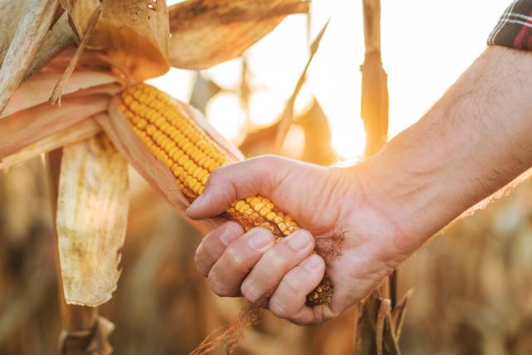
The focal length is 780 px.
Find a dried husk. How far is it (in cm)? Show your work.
Position in the image: (91, 219)
Edges: (87, 304), (96, 136)
Apparent span = √((96 - 87)² + (304 - 136)²) = 168 px
Actual span ≈ 10.9 cm
Depth = focal length · actual span / apparent span = 780 · 10.9 / 168 = 50.6 cm
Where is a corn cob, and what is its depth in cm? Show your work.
Position in the image: (199, 162)
Edges: (124, 91), (332, 292)
Apparent span = √((332 - 124)² + (292 - 91)²) = 289 px
Actual span ≈ 17.6 cm
Depth = focal length · actual span / apparent span = 780 · 17.6 / 289 = 47.5 cm
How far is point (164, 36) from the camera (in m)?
0.48
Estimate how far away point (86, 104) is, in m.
0.50
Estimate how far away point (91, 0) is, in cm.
44.3
